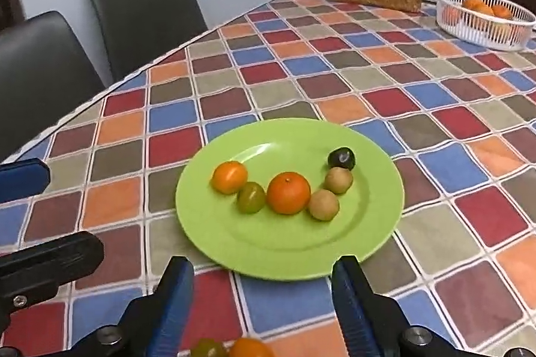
Prompt: A list sorted from nearest to farthest from the camera puts the large orange at pixel (289, 192) before the green fruit at pixel (209, 354). Is that order correct or wrong?
Response: wrong

Prompt: Suppose we store range-from-camera for the green fruit at pixel (209, 354) and the large orange at pixel (289, 192). Which gets the minimum of the two ranges, the large orange at pixel (289, 192) or the green fruit at pixel (209, 354)?
Response: the green fruit

Prompt: If the large orange at pixel (289, 192) rested centered on top of the green plate at pixel (272, 246), would it hide the green plate at pixel (272, 246) from a camera looking straight down?
Response: no

Prompt: From a fixed spot the same distance from both, which of the green plate at pixel (272, 246) or the green fruit at pixel (209, 354) would need less zoom to fill the frame?
Response: the green plate

